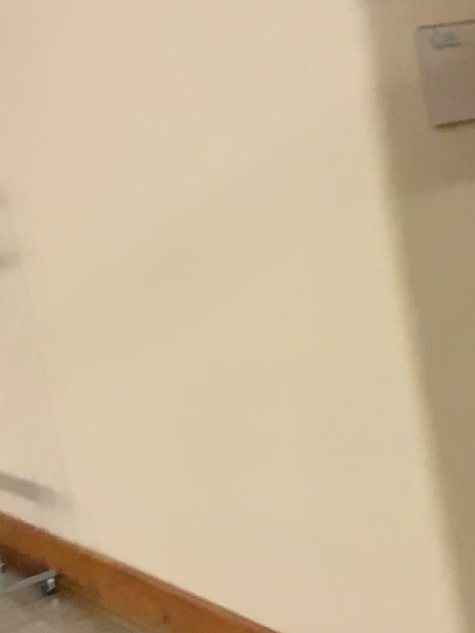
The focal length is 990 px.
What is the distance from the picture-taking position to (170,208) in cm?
293

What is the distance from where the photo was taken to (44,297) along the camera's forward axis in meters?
3.92

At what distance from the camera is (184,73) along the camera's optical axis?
8.92 ft

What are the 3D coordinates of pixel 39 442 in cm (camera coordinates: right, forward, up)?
(-84, 431, -54)

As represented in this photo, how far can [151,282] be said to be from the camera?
3118mm

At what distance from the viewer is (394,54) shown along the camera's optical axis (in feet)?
6.94

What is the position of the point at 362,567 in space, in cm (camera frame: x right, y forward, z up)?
(31, 248, -63)

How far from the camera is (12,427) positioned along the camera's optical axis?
4.55m

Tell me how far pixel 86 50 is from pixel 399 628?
199 cm

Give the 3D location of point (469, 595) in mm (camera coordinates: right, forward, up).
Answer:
(522, 2220, -630)

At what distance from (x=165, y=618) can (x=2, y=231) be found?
67.9 inches

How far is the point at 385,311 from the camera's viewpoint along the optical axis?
7.19ft

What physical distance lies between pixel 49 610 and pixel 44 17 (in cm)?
227

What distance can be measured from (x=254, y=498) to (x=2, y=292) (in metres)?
1.93

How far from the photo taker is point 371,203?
2.16 metres

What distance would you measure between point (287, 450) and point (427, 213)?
2.72ft

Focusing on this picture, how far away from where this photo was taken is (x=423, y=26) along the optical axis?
2.13m
